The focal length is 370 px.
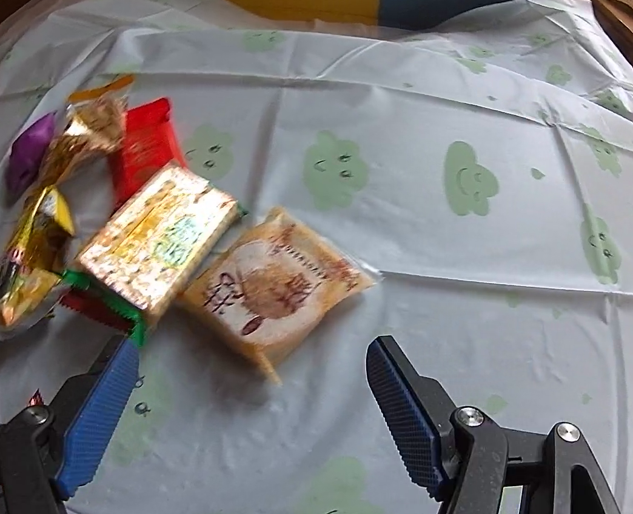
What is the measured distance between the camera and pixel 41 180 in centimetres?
21.0

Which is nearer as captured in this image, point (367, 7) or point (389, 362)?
point (389, 362)

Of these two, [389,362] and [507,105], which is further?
[507,105]

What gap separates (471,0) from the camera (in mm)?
626

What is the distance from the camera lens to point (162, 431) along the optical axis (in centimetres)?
15.7

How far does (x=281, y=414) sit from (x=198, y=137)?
197 millimetres

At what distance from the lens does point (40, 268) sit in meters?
0.169

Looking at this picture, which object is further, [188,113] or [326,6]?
[326,6]

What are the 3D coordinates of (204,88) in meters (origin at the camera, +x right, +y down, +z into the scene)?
(-0.090, -0.142, 0.279)

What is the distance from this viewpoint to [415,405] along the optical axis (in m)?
0.084

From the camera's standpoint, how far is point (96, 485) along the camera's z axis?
13.7 centimetres

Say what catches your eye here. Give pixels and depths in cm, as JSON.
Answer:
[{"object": "beige pastry packet", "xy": [275, 285], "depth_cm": 17.8}, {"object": "cracker pack", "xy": [160, 243], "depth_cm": 17.0}, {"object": "round table", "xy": [465, 300], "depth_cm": 20.3}]

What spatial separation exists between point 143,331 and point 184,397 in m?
0.040

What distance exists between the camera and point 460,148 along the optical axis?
0.260 meters

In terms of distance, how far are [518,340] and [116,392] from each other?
20.2 centimetres

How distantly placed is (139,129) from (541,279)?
29.5cm

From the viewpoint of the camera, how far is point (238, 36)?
325 millimetres

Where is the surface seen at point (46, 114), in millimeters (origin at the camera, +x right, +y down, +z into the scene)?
(-246, -134, 261)
